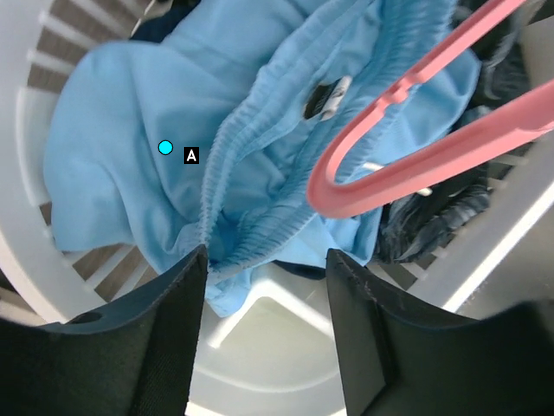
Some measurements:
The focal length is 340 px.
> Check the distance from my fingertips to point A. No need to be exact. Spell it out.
eleven centimetres
